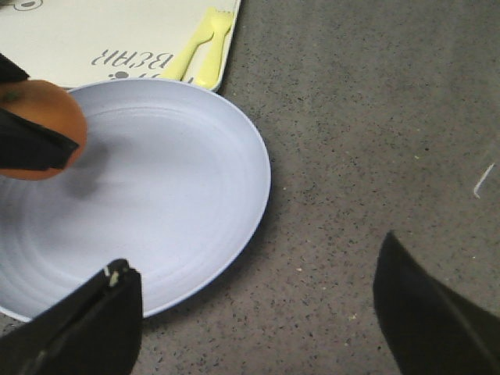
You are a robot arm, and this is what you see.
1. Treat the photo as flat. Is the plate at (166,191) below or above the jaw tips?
above
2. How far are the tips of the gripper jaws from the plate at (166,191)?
8.1 in
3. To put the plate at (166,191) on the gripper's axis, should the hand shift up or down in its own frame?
down
